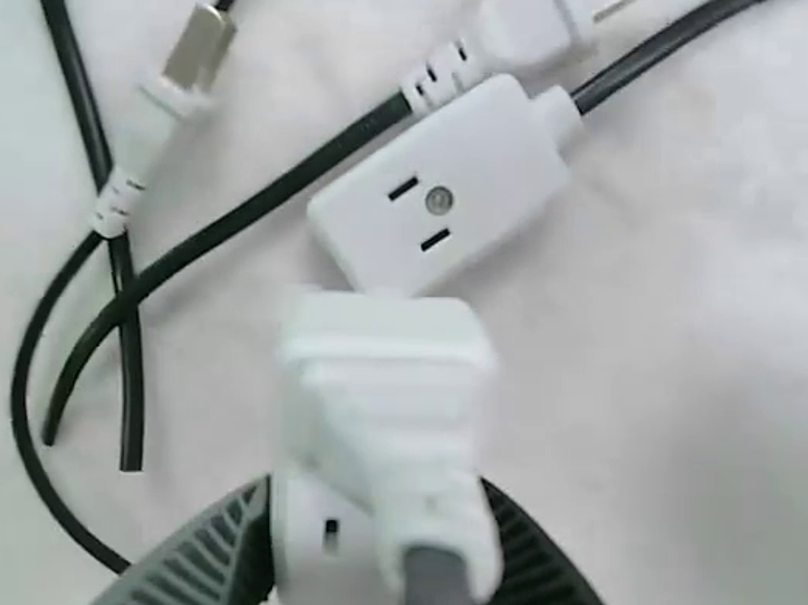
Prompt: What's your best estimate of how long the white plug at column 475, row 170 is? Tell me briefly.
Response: around 56 millimeters

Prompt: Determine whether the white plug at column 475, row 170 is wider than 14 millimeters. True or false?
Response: true

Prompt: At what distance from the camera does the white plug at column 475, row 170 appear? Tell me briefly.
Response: The camera is 140 millimeters from the white plug at column 475, row 170.

